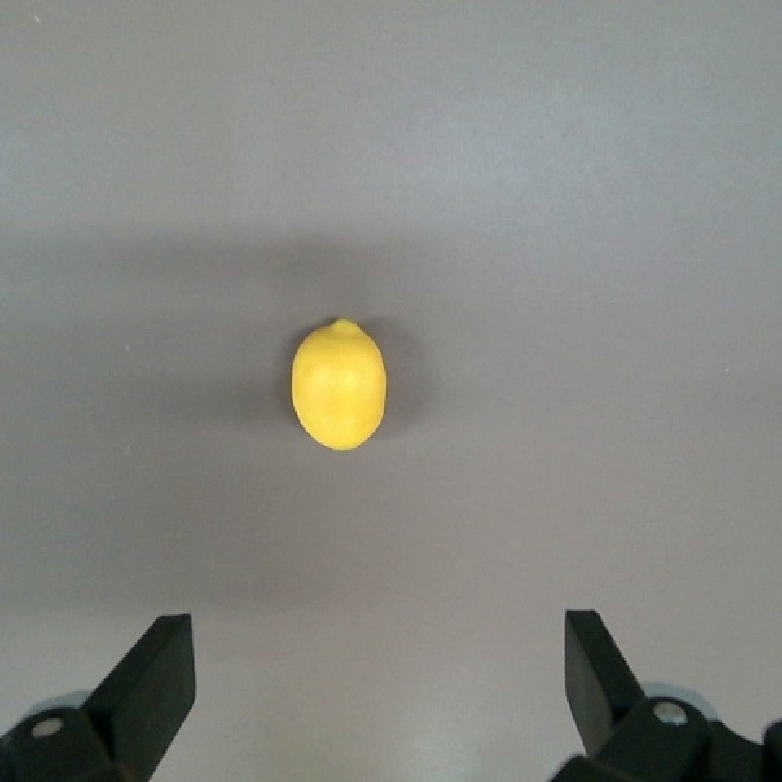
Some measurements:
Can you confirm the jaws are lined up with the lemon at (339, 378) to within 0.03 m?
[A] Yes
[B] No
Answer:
B
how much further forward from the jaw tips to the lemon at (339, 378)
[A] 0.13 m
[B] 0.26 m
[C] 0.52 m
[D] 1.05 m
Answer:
B
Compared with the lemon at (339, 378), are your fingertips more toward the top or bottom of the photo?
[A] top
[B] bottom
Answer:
B
